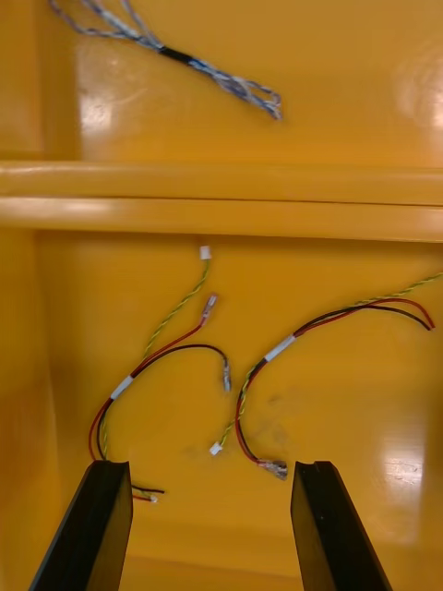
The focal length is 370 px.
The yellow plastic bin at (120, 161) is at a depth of 8.7 inches.
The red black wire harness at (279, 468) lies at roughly 10.2 inches from the camera.
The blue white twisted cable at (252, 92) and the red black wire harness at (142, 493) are 11.3 inches apart.
